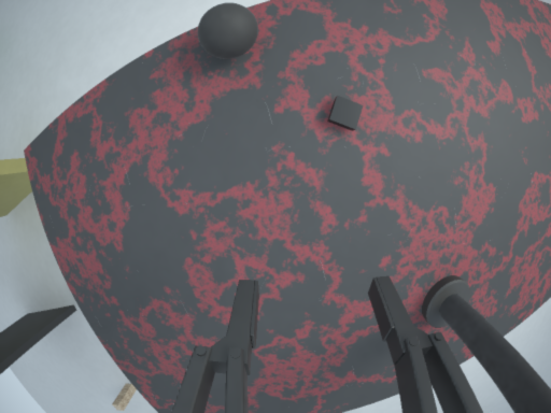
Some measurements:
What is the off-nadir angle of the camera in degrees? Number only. 10
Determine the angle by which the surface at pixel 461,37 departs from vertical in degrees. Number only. 90
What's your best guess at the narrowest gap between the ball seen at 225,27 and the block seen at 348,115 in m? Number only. 0.114
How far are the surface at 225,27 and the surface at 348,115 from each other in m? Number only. 0.167
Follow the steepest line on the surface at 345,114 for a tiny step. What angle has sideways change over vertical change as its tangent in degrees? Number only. 90
